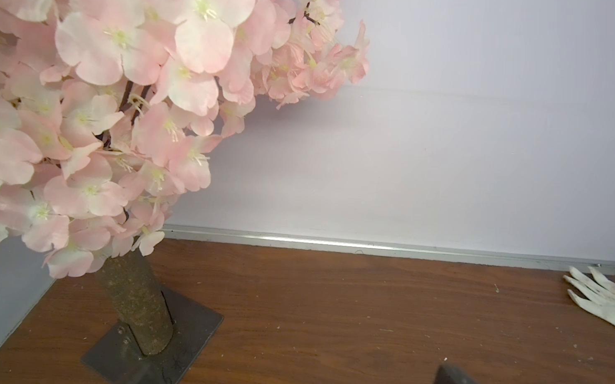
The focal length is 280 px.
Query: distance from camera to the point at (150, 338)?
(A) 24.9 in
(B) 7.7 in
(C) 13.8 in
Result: C
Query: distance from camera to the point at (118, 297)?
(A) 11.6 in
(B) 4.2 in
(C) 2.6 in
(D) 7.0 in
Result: A
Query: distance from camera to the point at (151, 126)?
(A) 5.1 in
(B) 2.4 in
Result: A
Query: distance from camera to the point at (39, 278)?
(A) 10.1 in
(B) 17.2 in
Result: B
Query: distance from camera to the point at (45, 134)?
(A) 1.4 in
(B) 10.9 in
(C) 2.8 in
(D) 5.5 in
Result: D
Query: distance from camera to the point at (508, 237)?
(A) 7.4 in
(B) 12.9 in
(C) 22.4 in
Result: C
